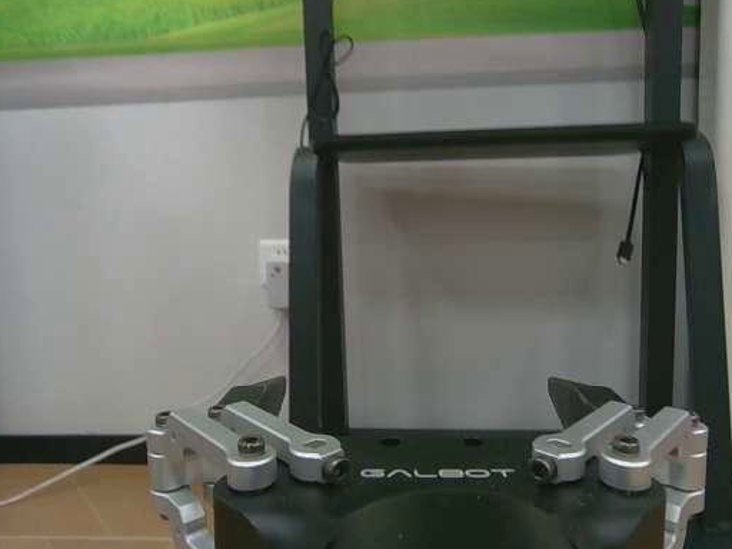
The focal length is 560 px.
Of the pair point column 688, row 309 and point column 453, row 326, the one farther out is point column 453, row 326.
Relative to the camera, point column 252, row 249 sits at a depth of 105 cm.
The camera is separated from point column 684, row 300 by 85 cm.
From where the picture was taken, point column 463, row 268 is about 102 cm away.
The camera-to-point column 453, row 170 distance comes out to 99 cm.
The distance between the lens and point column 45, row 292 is 110 cm.
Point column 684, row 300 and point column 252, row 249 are 74 cm apart.
